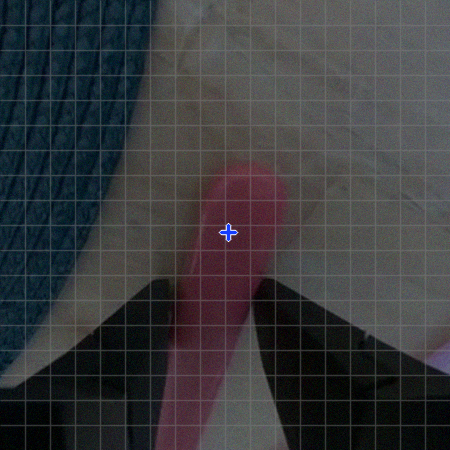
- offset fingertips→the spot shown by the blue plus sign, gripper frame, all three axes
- 0.1 inches right, 0.8 inches up and 0.3 inches back
